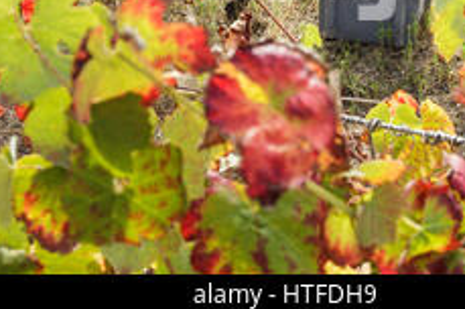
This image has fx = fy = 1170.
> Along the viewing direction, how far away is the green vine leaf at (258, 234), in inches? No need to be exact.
About 37 inches
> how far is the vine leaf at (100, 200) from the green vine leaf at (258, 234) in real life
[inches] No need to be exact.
About 5 inches
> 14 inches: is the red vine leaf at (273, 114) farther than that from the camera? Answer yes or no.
Yes
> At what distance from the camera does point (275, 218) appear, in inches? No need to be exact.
About 37 inches
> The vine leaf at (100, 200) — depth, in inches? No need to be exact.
About 37 inches
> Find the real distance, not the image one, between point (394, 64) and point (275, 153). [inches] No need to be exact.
About 138 inches
